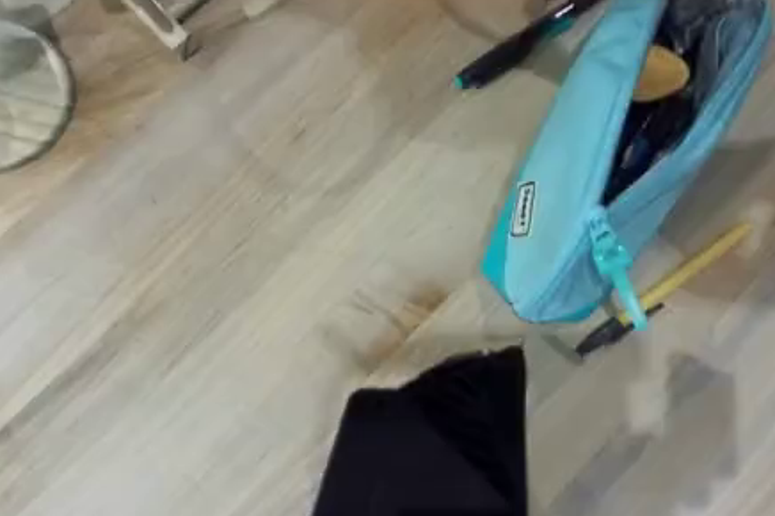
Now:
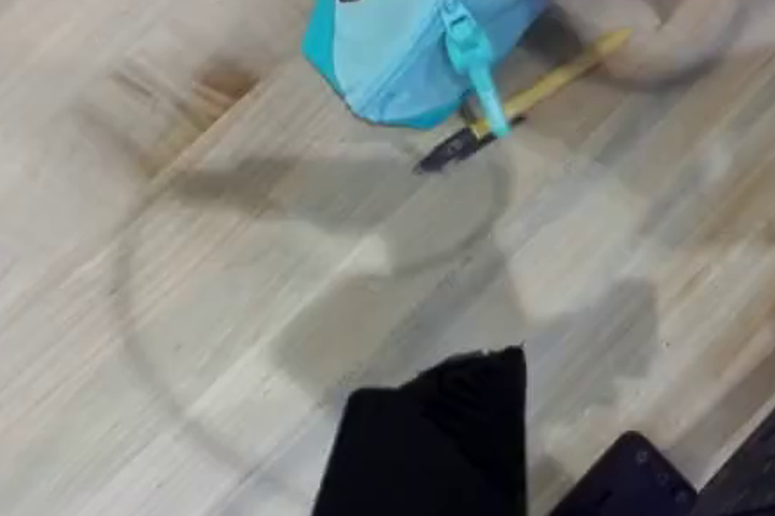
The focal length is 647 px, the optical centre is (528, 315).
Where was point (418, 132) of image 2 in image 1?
[571, 327]
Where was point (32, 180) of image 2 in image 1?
[288, 383]
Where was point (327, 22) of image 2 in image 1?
[501, 251]
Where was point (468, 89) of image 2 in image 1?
[611, 289]
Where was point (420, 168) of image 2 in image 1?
[574, 354]
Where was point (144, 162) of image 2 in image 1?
[364, 364]
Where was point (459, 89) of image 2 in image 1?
[603, 290]
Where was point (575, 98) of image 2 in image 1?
[706, 284]
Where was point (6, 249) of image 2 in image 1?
[266, 437]
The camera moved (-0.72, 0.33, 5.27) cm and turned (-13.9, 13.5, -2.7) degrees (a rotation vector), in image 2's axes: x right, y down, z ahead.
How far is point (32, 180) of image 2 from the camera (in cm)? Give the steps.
Same point in image 1: (288, 383)
Lens distortion: small
Corrected for the turn = (288, 383) rotated by (13.9, -13.5, 2.7) degrees = (92, 206)
Shift in x = 92 - 32 = 60 px
Pixels from centre = 92 - 528 = -436 px
Depth = (focal length * move right - pixels from centre * move ahead) / shift = (647 * (-0.72) - (-436) * 5.27) / 60 = (-465.84 - (-2297.72)) / 60 = 1831.88 / 60 = 30.5 cm
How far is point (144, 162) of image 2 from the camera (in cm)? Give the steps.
Same point in image 1: (364, 364)
Lens distortion: small
Corrected for the turn = (364, 364) rotated by (13.9, -13.5, 2.7) degrees = (185, 190)
Shift in x = 185 - 144 = 41 px
Pixels from centre = 185 - 528 = -343 px
Depth = (focal length * move right - pixels from centre * move ahead) / shift = (647 * (-0.72) - (-343) * 5.27) / 41 = (-465.84 - (-1807.61)) / 41 = 1341.77 / 41 = 32.7 cm
